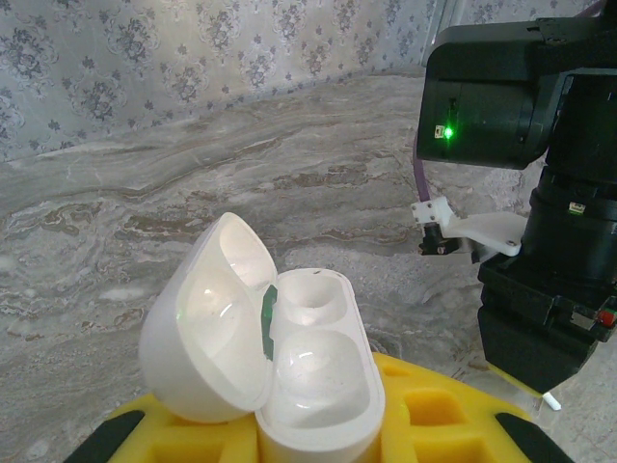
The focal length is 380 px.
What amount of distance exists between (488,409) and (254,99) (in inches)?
23.82

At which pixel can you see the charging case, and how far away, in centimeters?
(318, 387), 6.3 centimeters

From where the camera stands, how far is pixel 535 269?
20.4 centimetres

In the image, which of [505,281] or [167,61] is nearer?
[505,281]

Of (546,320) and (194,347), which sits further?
(546,320)

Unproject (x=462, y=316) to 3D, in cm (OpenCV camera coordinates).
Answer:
(13.0, 7.1, 31.4)

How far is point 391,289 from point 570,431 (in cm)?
15.4

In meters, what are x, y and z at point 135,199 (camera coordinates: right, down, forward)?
(-0.176, -0.033, 0.386)

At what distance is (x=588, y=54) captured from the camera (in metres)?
0.146

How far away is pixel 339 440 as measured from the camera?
0.178 ft

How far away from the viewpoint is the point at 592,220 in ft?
0.593

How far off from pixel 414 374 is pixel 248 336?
0.033 meters

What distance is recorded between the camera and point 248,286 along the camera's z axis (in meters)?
0.077

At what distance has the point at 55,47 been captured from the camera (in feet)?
1.337

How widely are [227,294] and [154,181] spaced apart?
379 millimetres

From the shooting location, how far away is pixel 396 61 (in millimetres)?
767

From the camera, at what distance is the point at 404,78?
695 millimetres

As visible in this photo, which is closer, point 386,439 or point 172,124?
point 386,439
